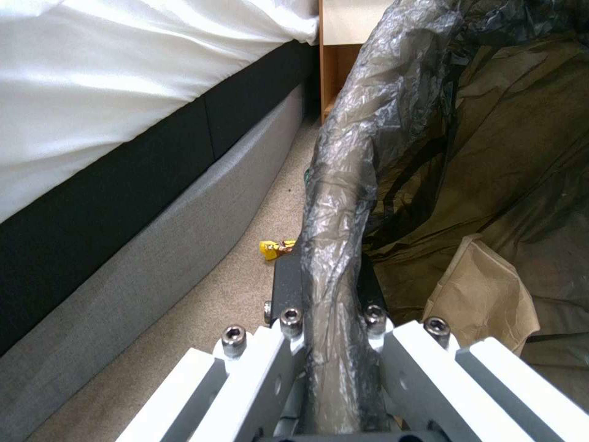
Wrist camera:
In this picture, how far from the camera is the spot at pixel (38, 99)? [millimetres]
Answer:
349 millimetres.
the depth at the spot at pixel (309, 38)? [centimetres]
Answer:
102 centimetres.
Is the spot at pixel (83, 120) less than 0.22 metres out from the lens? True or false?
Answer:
False.
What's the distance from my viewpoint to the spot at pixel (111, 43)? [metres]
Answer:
0.43 metres.
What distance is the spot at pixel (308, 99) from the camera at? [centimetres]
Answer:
125 centimetres.
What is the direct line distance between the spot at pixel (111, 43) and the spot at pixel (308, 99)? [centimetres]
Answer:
91 centimetres.
